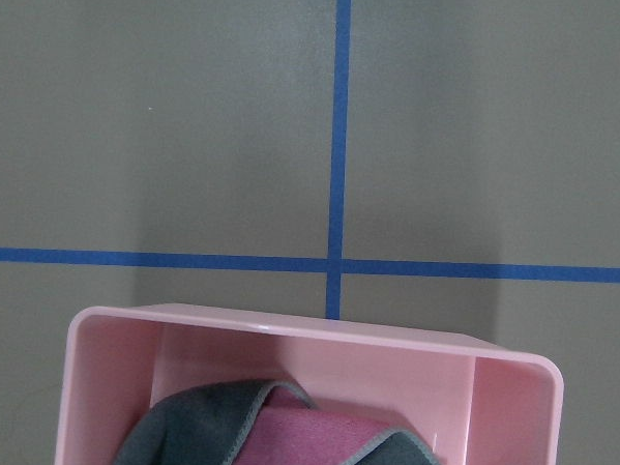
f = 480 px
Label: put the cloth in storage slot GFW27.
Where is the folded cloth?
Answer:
The folded cloth is inside the pink bin.
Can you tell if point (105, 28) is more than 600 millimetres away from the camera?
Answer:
Nope
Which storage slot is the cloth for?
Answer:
Slot GFW27
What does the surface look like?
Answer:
It is a plain grey surface with blue lines crossing on it.
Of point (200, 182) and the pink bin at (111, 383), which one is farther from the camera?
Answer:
That's point (200, 182).
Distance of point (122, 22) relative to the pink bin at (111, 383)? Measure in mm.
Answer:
Looks like 255 millimetres.
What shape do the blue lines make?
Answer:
The blue lines form a cross.
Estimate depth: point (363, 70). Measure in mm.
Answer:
Its depth is about 342 millimetres.
